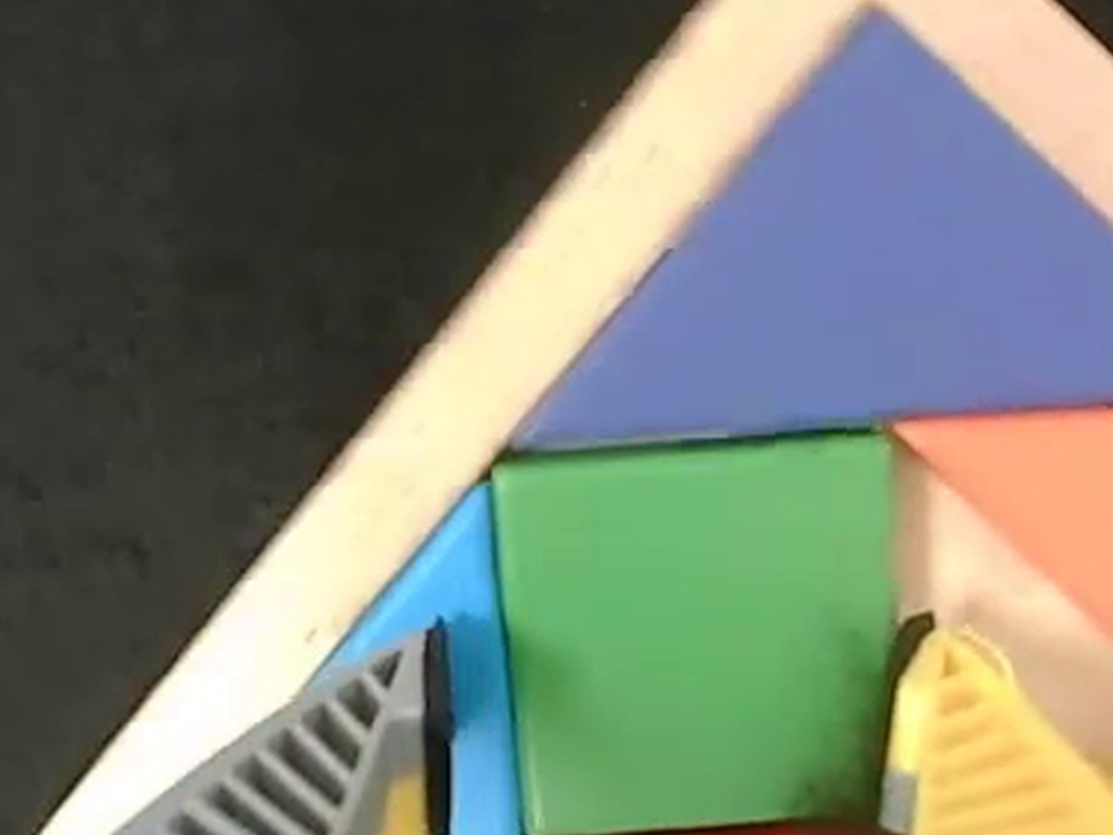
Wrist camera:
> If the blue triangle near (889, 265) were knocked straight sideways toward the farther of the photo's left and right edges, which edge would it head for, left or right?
left
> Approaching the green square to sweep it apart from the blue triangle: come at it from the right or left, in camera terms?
right
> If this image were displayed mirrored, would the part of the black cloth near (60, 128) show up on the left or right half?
right
